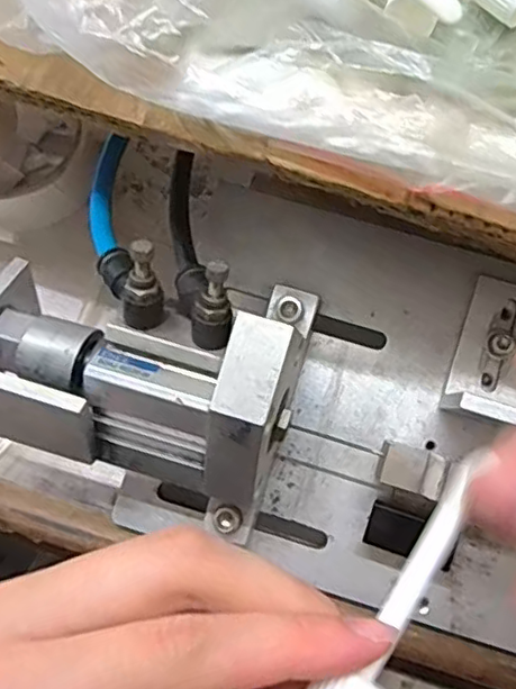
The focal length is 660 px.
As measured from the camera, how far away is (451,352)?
281mm

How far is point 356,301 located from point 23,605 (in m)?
0.191

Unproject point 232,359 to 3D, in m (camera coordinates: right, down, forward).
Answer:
(-0.008, 0.005, 0.228)

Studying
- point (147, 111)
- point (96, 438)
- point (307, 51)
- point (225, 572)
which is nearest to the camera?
point (225, 572)

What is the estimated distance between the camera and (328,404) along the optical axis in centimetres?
29.0

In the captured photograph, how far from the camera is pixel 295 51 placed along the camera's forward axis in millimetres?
199

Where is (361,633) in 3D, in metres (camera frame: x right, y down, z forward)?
(0.023, 0.063, 0.143)

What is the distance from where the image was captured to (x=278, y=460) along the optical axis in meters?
0.291

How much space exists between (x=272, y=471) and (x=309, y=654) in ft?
0.503

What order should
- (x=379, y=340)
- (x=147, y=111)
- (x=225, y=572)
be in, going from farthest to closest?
(x=379, y=340), (x=147, y=111), (x=225, y=572)

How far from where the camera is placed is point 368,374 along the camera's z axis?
0.288 meters

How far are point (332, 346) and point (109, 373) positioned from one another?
10.0 centimetres

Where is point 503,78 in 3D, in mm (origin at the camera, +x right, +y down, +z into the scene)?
(84, -91, 221)

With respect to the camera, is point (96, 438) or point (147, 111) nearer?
point (147, 111)

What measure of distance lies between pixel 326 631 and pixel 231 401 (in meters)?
0.099

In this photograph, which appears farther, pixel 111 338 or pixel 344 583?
pixel 344 583

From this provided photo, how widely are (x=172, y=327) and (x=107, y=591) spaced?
12.2 centimetres

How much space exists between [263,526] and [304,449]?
0.124ft

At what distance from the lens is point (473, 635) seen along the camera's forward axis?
0.892 feet

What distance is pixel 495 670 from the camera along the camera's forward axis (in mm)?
272

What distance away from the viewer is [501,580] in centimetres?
27.1

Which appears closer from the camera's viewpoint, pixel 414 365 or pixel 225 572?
pixel 225 572

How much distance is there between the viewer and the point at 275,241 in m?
0.300
